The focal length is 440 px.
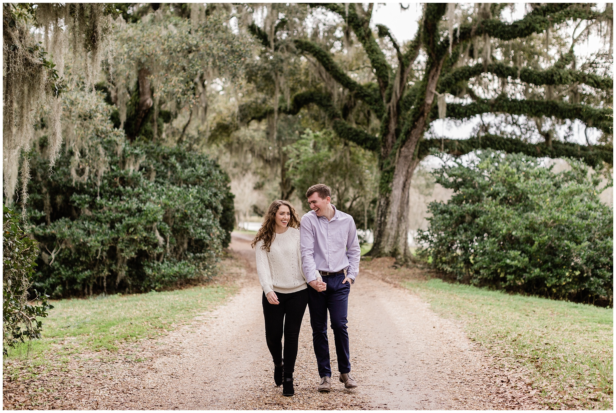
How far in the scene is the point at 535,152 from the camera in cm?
1450

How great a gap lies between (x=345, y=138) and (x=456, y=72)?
4.70m

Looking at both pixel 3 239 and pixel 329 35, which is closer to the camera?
pixel 3 239

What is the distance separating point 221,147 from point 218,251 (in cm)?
1141

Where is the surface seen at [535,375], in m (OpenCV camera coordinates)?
(2.21, 1.64, 4.25)

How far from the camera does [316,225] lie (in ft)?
13.1

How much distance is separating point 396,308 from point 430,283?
3.67m

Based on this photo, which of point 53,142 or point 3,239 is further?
point 53,142

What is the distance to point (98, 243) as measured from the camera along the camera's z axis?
9.27m

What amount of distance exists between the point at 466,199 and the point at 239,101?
10947 mm

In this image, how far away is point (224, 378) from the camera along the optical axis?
4398mm

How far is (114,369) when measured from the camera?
4.51 meters

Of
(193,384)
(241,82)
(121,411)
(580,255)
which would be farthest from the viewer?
(241,82)

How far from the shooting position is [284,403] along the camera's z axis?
145 inches

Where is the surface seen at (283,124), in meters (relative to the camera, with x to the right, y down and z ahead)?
(-1.25, -4.15, 22.02)

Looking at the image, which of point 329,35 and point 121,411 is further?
point 329,35

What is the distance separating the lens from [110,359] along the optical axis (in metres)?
4.79

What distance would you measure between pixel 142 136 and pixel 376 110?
26.9 feet

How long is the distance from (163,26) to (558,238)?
1068 centimetres

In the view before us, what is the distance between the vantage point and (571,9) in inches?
458

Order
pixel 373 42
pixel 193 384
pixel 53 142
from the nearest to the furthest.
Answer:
pixel 193 384, pixel 53 142, pixel 373 42

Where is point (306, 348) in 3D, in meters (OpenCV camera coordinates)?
(-0.02, 1.77, 5.47)

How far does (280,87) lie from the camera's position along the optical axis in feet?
51.0
